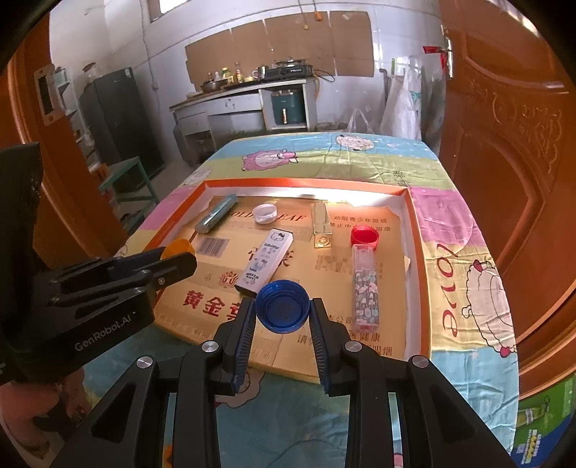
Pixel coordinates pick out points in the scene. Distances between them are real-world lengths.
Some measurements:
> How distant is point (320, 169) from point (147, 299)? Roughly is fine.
Somewhere around 13in.
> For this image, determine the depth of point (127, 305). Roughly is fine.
About 3in from the camera.
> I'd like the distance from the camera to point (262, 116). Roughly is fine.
Looks like 66in.
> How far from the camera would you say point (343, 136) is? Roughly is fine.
It's 19in away.
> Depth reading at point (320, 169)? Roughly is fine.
It's roughly 14in from the lens.
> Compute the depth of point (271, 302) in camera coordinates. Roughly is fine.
5in from the camera.
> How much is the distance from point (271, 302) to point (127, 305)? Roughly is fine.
That's roughly 3in.
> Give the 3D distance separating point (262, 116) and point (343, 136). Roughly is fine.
~59in
